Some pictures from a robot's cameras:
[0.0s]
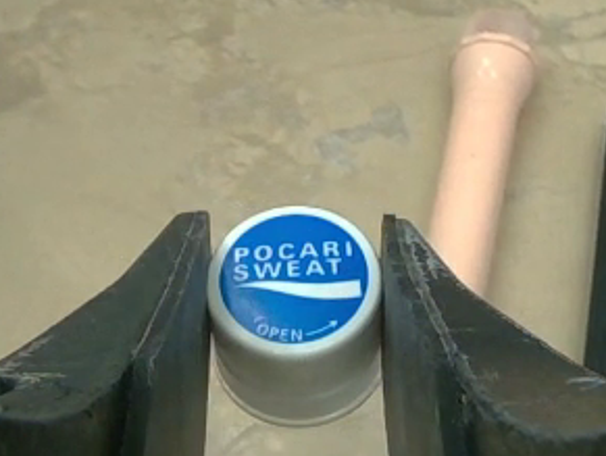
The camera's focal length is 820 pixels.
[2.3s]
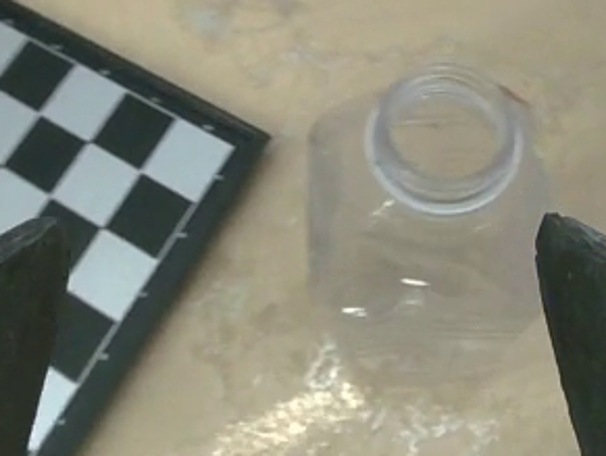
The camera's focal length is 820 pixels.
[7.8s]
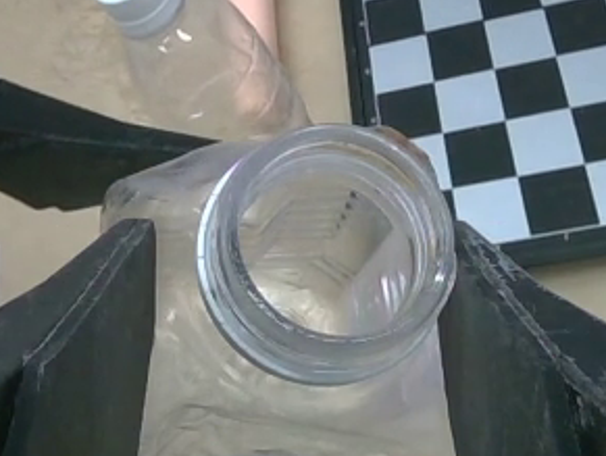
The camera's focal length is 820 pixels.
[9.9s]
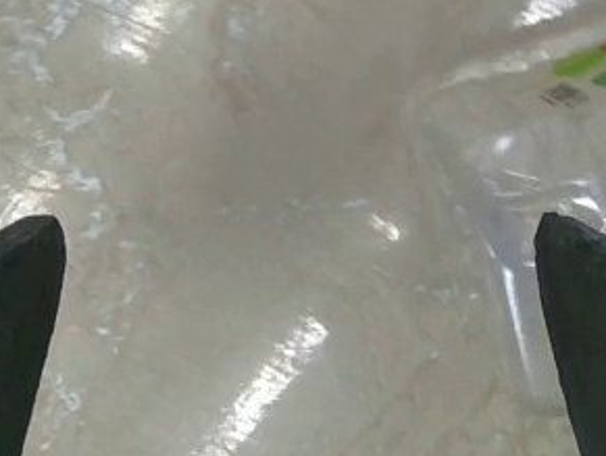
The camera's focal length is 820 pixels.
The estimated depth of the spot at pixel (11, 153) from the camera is 11 inches.
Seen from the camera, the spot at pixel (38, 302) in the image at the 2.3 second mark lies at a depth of 5 inches.
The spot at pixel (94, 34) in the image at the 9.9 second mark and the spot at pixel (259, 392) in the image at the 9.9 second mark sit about 5 inches from each other.
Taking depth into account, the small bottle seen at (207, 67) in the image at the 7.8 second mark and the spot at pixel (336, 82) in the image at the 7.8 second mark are 7 inches apart.
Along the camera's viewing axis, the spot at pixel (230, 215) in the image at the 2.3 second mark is 18 inches out.
